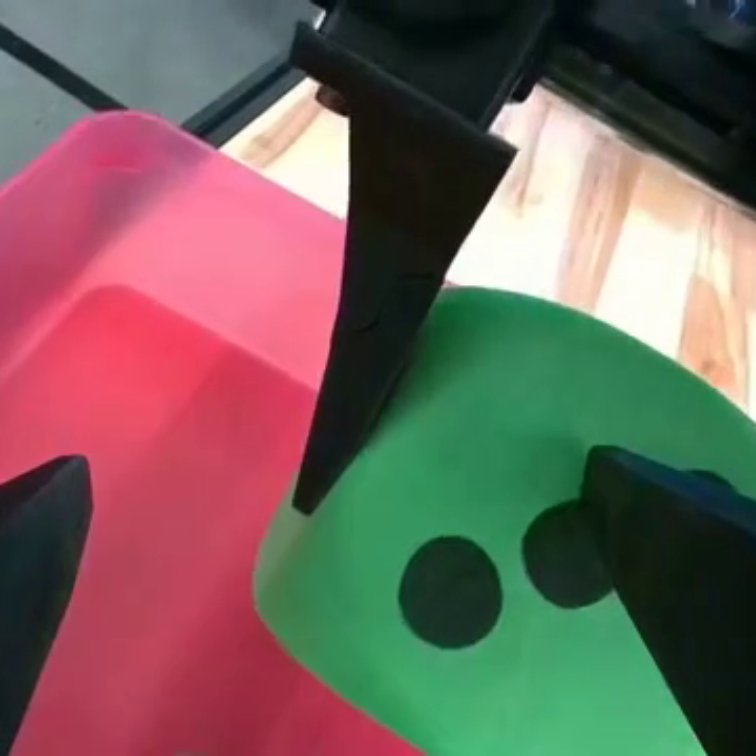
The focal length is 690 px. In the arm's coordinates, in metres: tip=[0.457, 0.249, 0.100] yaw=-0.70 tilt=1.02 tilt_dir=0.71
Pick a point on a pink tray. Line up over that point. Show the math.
Pink tray: at (103, 328)
Where the gripper would land: (234, 660)
Error right in the image ≈ -0.053 m
Error up in the image ≈ 0.103 m
Image right, in the arm's axes = (cos(yaw), sin(yaw)) = (cos(-0.70), sin(-0.70)) = (0.765, -0.644)
Image up, in the arm's axes = (-sin(yaw), cos(yaw)) = (0.644, 0.765)
Move = error right · image right + error up · image up = -0.053 · (0.765, -0.644) + 0.103 · (0.644, 0.765) = (0.026, 0.113) m
Goal = tip + move = (0.457, 0.249) + (0.026, 0.113) = (0.483, 0.362) m
Length of the move = √(0.026² + 0.113²) = 0.116 m
Already lined up (within 0.02 m)? 0.116 ≥ 0.02, so no
